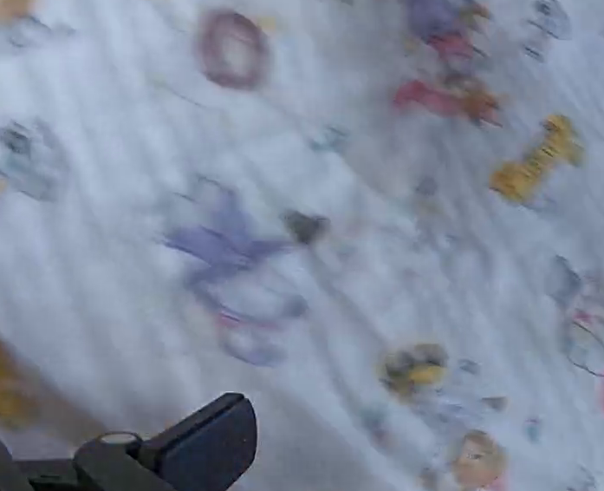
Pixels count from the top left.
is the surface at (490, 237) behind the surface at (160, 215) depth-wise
yes
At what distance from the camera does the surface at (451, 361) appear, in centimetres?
27.3 centimetres
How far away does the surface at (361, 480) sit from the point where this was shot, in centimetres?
24.2 centimetres
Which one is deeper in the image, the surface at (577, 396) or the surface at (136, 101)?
the surface at (577, 396)
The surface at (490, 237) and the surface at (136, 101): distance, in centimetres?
17.3 centimetres
